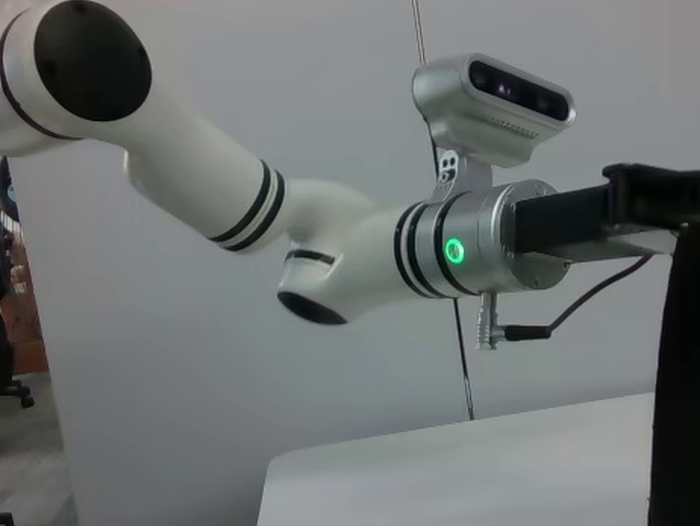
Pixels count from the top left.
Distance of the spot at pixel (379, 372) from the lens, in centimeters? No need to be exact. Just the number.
86

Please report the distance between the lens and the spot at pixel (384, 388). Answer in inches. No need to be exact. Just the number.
34

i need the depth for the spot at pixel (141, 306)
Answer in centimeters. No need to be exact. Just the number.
86

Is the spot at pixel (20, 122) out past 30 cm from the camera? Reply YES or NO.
YES.

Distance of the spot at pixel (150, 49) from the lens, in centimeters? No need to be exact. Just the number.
83

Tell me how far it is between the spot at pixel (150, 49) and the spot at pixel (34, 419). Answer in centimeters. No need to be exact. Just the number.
329

